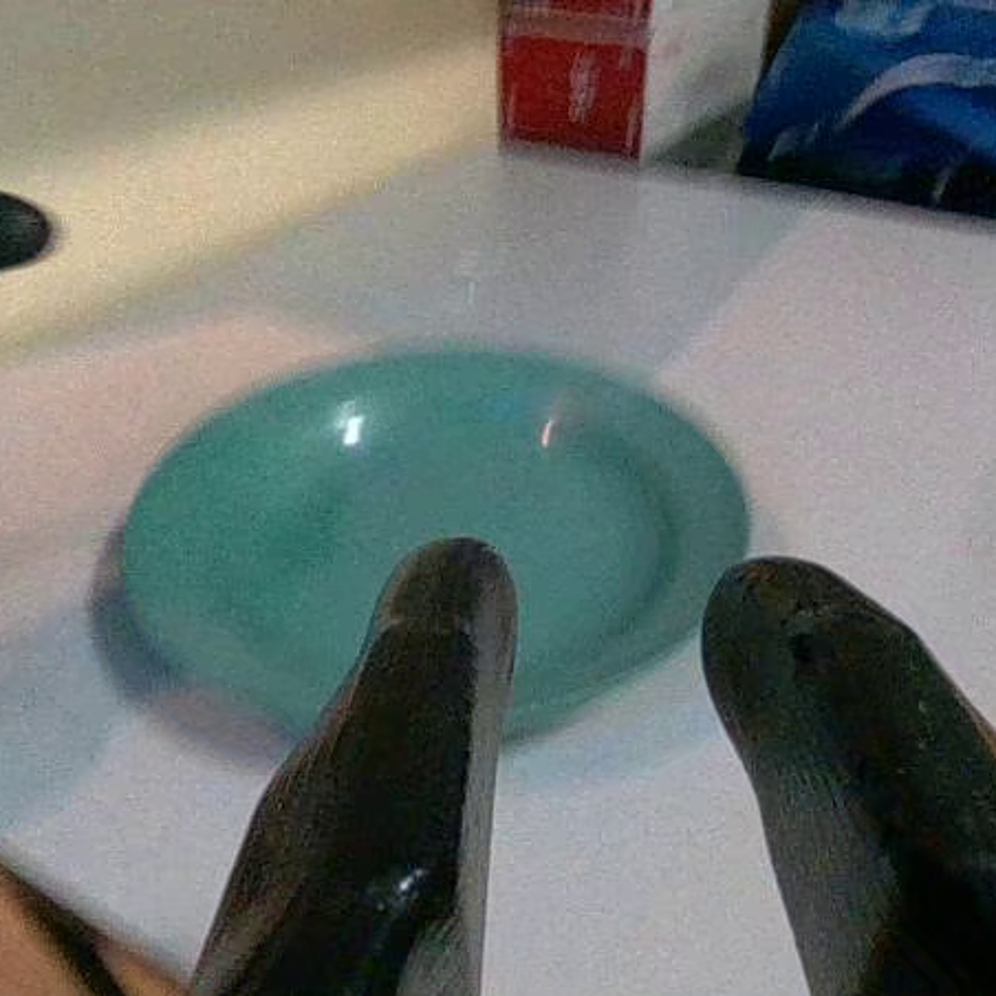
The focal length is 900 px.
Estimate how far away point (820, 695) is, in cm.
7.2
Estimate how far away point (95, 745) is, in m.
0.265
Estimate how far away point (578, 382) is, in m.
0.381
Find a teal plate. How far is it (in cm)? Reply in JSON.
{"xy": [272, 527], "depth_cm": 33.1}
